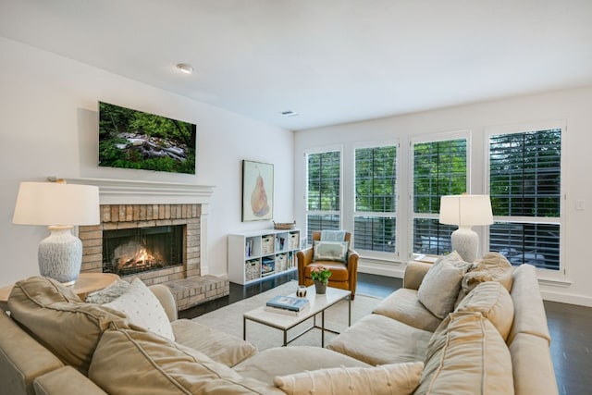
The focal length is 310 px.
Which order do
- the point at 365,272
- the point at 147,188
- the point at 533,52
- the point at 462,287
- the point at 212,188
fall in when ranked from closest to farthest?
the point at 462,287, the point at 533,52, the point at 147,188, the point at 212,188, the point at 365,272

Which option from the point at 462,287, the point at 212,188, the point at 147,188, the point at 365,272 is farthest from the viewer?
the point at 365,272

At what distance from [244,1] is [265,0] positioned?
5.8 inches

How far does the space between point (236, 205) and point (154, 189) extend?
144 centimetres

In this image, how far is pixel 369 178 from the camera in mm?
5273

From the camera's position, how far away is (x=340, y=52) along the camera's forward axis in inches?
111

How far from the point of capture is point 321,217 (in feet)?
19.1

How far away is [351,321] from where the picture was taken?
318cm

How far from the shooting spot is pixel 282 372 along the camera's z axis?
142 cm

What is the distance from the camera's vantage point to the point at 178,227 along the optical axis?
4.08 m

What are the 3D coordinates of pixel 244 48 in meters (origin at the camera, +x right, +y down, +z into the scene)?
(-0.46, -1.33, 2.78)

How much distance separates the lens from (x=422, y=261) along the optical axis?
3262mm

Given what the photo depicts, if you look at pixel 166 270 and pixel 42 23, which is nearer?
pixel 42 23

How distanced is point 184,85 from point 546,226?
4783mm

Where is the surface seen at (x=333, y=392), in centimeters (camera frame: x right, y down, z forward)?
(10, 51, 82)

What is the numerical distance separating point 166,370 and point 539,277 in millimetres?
4700

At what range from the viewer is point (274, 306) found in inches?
93.4

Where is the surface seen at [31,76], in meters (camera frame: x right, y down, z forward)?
(-2.37, -1.09, 2.80)

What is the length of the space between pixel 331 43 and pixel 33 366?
2.75m

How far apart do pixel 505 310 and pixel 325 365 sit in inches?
32.9

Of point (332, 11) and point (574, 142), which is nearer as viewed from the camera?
point (332, 11)

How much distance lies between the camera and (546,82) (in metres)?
3.56

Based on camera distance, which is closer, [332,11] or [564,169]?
[332,11]
